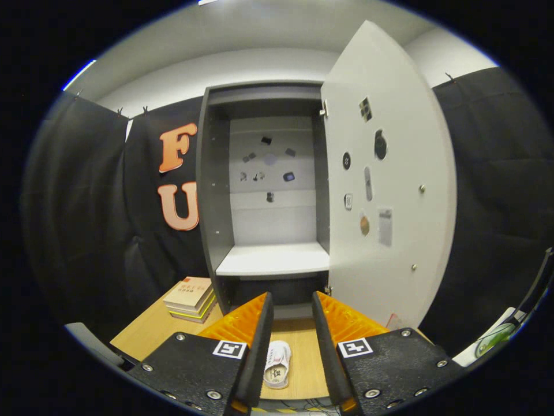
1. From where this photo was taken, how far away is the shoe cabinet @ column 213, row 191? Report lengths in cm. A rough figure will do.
56 cm
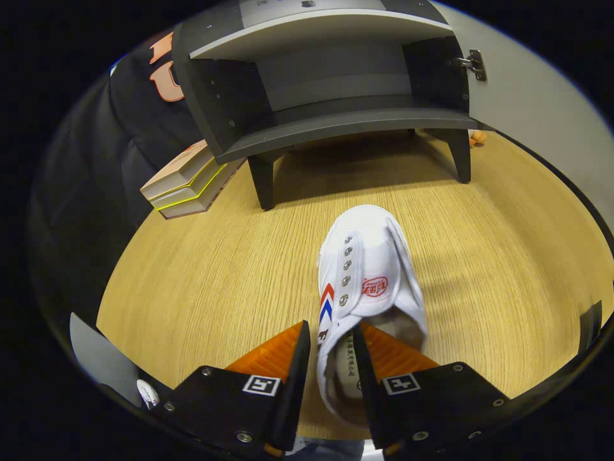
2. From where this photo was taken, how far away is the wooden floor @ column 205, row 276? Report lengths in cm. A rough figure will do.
27 cm
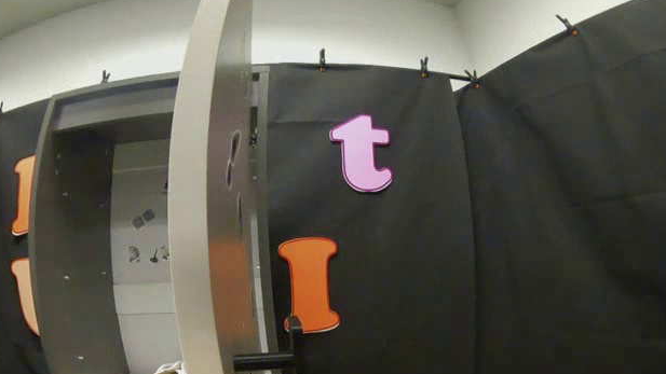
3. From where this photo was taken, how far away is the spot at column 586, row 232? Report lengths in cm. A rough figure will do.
75 cm
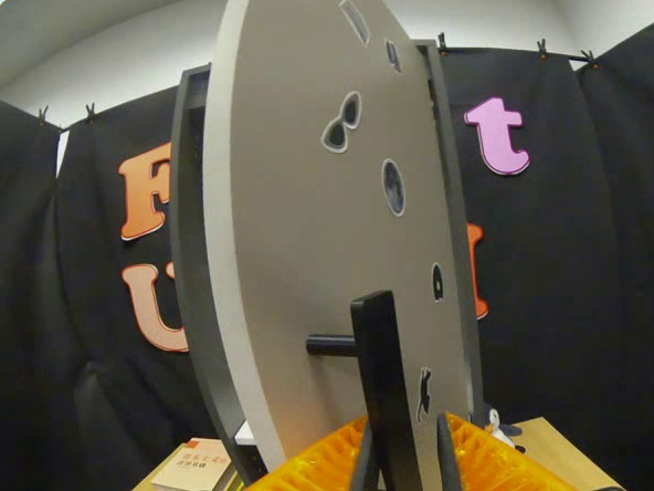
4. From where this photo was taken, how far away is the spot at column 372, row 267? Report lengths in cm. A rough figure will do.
23 cm
